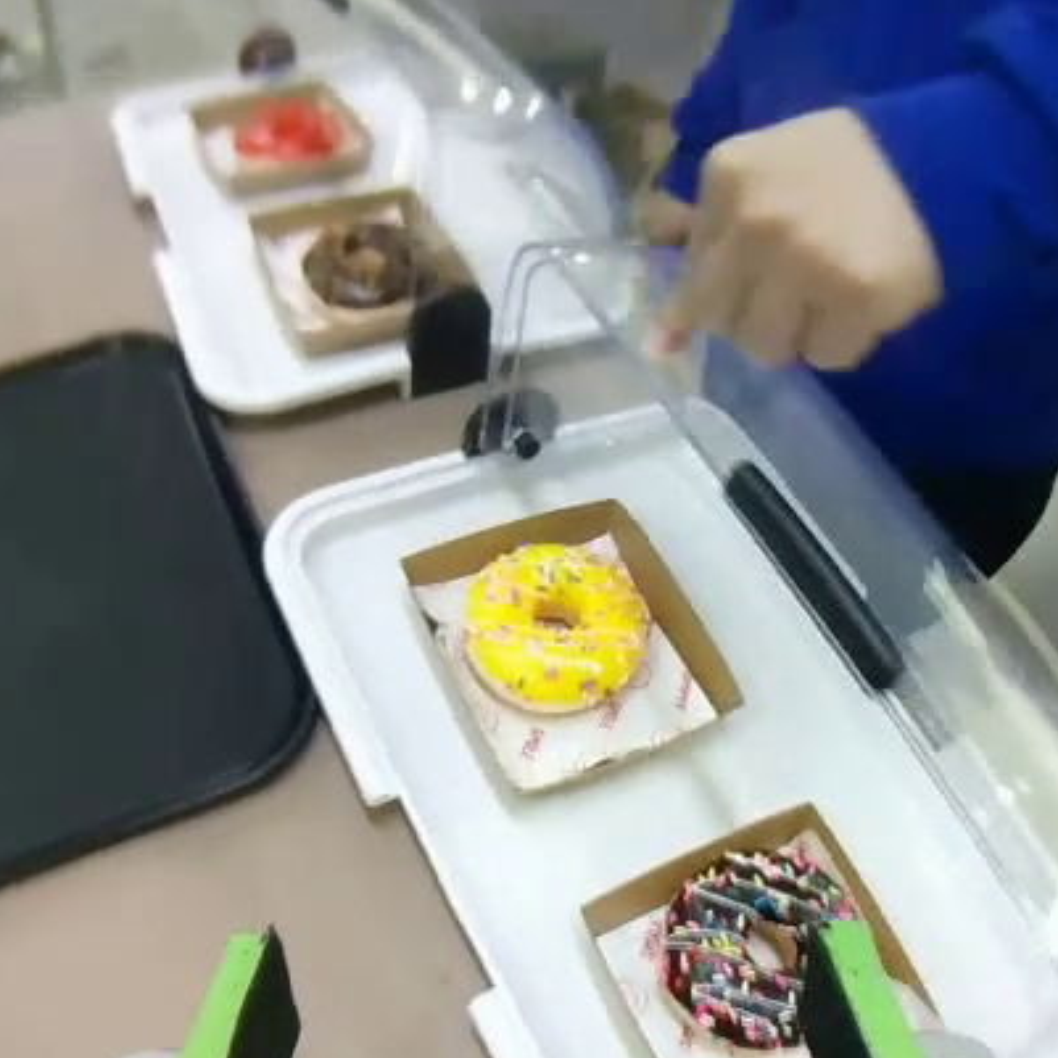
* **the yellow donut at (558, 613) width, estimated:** 9 cm
